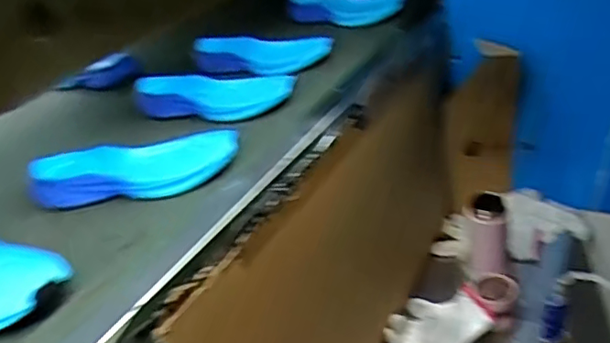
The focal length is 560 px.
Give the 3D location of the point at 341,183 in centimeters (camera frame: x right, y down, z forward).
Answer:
(5.6, 1.9, 87.9)

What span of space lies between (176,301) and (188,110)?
1.158ft

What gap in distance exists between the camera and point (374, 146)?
84.9cm

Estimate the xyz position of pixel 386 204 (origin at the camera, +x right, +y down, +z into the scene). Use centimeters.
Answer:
(14.1, 5.8, 98.1)

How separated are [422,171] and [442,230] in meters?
0.161

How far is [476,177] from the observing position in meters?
1.176

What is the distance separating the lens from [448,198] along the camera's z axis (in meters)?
1.147

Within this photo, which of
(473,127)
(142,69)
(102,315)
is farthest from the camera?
(473,127)

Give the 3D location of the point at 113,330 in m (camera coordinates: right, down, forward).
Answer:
(-0.153, 0.126, 0.449)

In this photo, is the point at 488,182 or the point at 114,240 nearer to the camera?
the point at 114,240

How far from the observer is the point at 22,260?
1.699 feet

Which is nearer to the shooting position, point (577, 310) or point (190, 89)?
point (190, 89)

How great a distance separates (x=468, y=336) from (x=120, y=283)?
22.98 inches

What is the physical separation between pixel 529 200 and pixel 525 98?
21.3cm

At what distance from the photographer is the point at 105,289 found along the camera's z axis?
1.641ft

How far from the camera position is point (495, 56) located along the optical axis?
95.5 cm

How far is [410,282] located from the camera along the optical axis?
3.520 ft

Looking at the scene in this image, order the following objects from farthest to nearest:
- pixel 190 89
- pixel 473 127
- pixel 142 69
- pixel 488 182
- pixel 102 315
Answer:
pixel 488 182, pixel 473 127, pixel 142 69, pixel 190 89, pixel 102 315

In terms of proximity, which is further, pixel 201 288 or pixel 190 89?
pixel 190 89

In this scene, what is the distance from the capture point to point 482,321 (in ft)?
2.866

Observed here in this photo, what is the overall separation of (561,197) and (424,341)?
549 millimetres

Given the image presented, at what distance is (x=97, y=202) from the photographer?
24.57 inches

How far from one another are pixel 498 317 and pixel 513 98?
0.399 m
